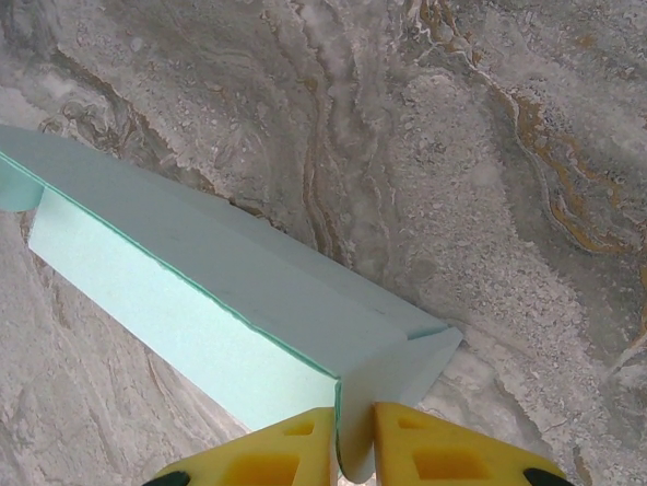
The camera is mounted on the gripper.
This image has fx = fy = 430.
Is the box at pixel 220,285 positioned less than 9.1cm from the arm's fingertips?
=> Yes
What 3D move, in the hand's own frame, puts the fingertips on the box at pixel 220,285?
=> 3.2cm to the left, 2.4cm up, 2.1cm forward
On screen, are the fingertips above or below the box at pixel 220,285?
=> Below
